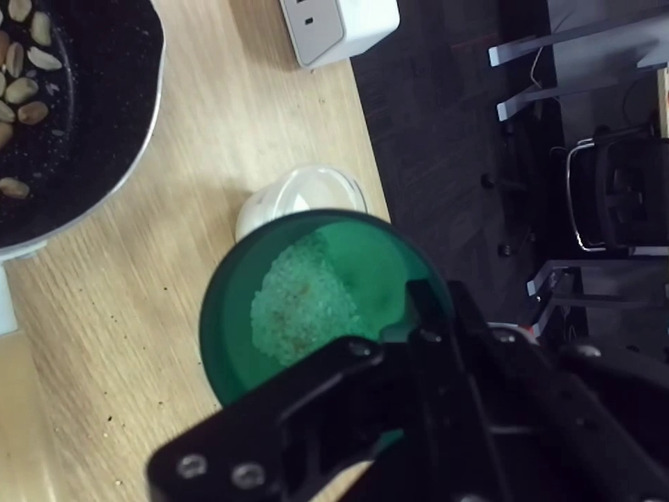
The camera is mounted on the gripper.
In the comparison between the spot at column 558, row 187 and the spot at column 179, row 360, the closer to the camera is the spot at column 179, row 360.
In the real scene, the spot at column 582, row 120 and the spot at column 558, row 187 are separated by 0.51 m, point to point.
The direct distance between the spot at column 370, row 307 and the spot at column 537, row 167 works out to 3.41 m.
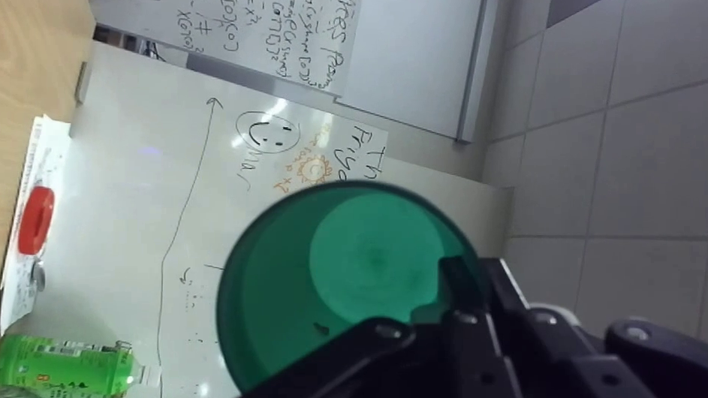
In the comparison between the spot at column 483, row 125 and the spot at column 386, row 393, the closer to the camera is the spot at column 386, row 393.
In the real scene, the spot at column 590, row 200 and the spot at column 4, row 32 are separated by 3.31 m, point to point.
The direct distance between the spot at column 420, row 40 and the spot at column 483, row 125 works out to 0.88 m.
